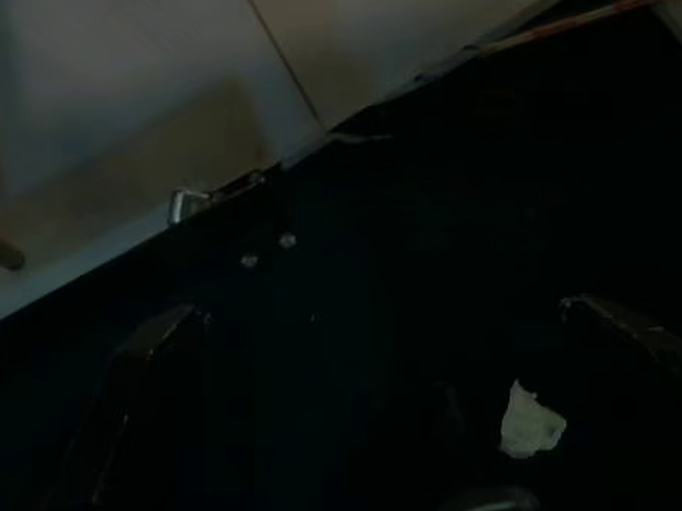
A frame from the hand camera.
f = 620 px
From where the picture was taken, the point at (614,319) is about 0.110 metres away.
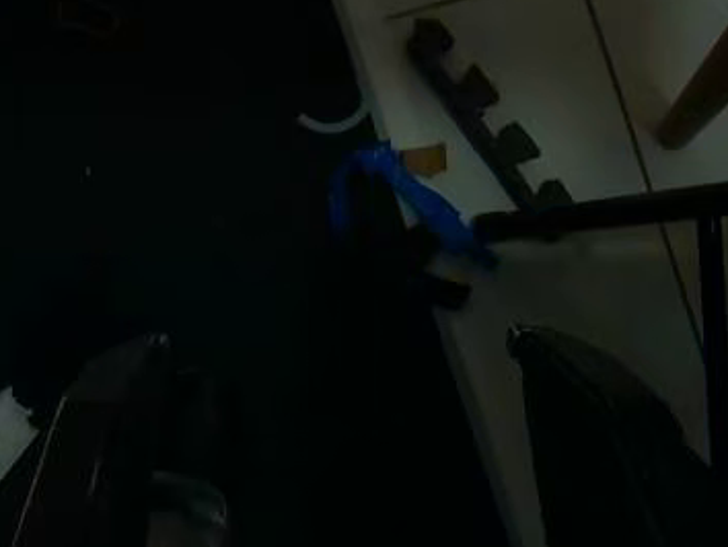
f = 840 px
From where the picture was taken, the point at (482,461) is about 0.692 metres away.
